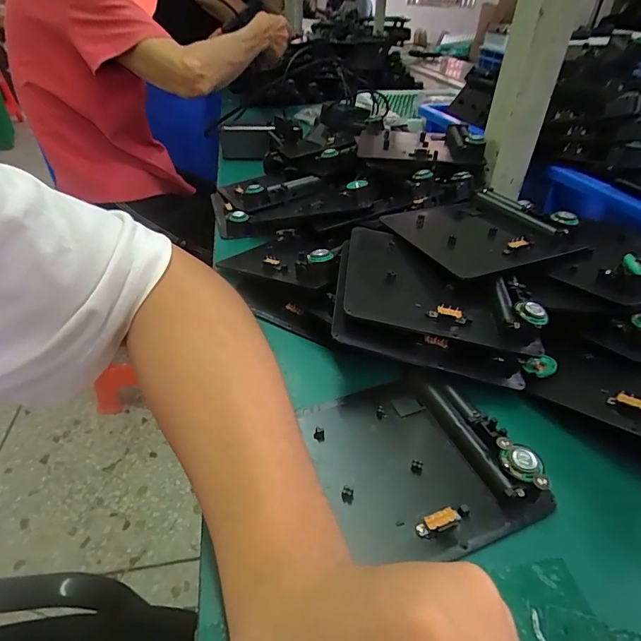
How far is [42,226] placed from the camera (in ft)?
0.724

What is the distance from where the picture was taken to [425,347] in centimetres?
27.1

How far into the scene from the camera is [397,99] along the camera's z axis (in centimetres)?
108.3

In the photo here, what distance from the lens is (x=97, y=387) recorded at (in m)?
1.235

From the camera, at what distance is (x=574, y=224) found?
1.081 ft

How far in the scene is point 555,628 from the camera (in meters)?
0.180

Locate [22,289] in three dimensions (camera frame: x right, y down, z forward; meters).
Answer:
(-0.153, -0.016, 0.215)

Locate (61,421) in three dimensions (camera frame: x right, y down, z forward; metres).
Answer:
(-0.733, 0.285, 1.181)

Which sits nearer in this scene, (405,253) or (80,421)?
(405,253)

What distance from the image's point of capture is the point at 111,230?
0.253 m

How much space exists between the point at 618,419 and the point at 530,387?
4.9cm

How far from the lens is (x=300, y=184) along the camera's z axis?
49.7cm

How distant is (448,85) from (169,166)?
1256mm

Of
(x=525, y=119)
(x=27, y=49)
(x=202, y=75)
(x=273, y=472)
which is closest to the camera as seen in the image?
(x=273, y=472)

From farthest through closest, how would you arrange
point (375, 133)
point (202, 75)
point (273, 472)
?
point (202, 75) > point (375, 133) > point (273, 472)

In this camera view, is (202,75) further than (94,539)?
No

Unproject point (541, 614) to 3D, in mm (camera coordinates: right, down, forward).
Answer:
(98, 130, 184)

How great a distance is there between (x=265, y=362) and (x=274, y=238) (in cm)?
26.1

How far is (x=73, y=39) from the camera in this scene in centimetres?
69.7

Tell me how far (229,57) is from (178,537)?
974 mm

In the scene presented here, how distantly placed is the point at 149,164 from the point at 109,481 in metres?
0.771

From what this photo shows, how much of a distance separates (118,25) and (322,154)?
0.468 metres

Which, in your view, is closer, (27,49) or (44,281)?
(44,281)
